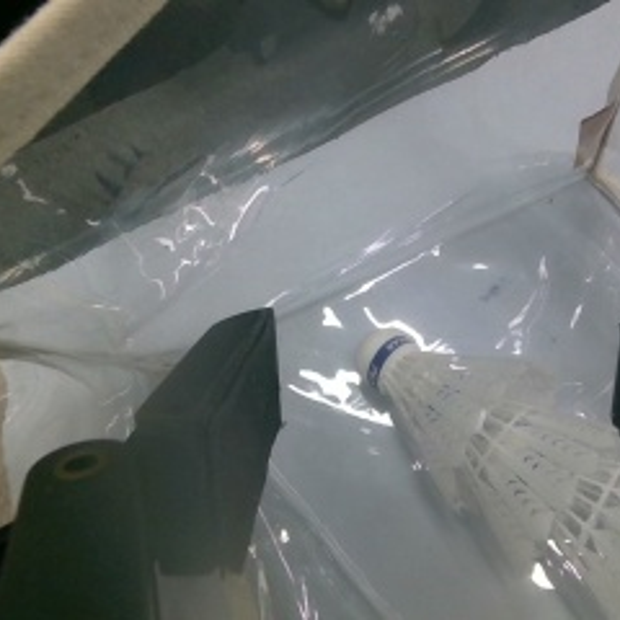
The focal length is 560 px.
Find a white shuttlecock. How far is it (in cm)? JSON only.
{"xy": [536, 471], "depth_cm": 22.9}
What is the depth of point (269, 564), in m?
0.218
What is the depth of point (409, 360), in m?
0.238
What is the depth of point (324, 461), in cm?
23.8
